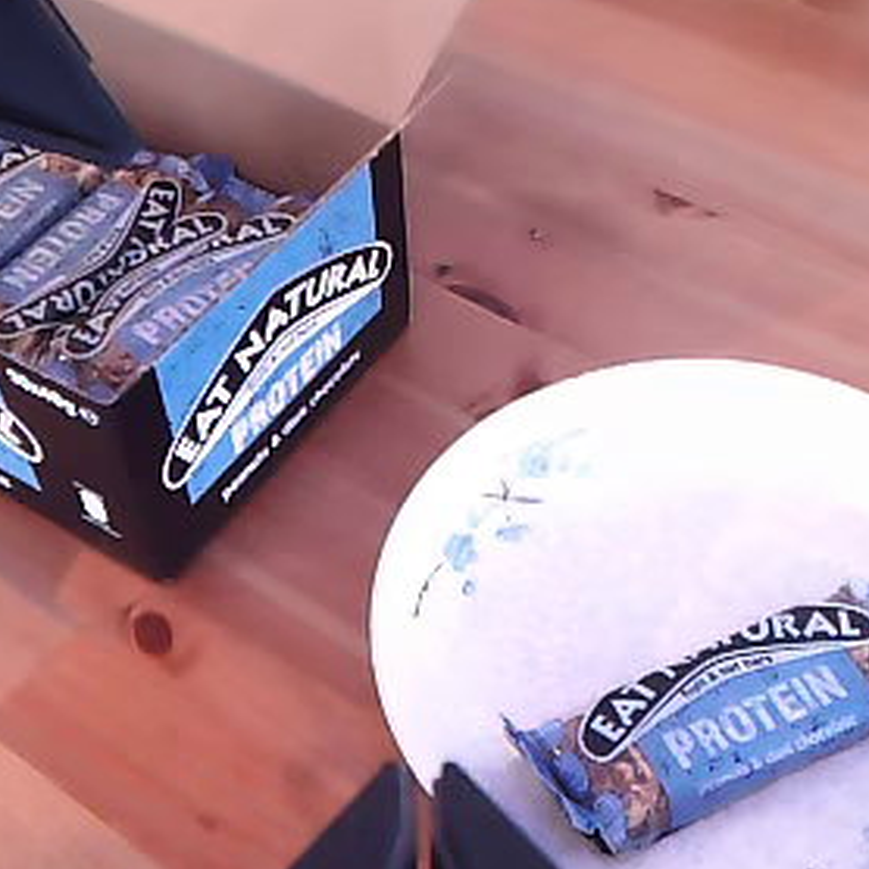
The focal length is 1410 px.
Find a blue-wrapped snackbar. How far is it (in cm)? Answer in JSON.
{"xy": [811, 676], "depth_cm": 38.9}
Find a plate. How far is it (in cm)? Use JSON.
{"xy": [639, 511], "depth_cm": 45.0}
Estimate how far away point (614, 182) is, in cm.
56.7
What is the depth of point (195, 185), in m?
0.52
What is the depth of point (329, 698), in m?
0.43
